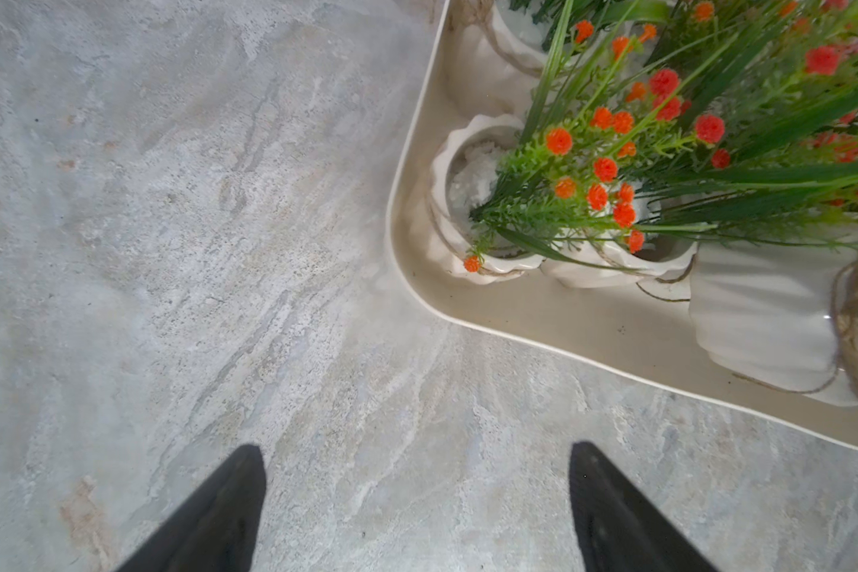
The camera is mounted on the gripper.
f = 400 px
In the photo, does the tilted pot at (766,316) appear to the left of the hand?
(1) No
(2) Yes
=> (1)
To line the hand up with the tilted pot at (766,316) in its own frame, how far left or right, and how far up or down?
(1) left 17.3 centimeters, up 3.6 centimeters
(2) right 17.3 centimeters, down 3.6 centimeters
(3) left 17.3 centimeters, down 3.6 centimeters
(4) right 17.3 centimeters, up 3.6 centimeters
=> (2)
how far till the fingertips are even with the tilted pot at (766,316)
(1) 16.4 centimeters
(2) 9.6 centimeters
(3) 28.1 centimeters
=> (2)
